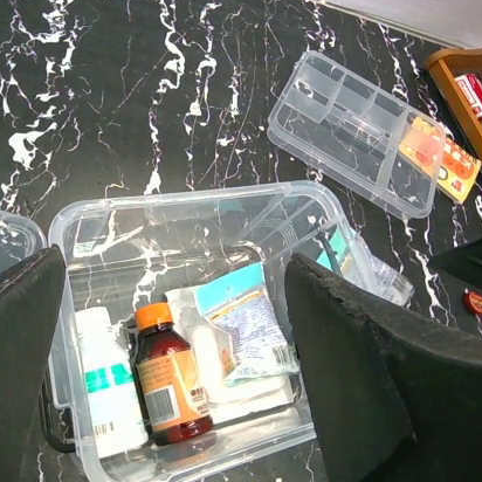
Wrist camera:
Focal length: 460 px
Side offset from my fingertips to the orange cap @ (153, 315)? Left by 1.7 cm
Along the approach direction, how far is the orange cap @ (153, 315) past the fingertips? 8.1 cm
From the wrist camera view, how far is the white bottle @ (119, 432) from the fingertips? 20.5 cm
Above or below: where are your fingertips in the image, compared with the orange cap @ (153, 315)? Above
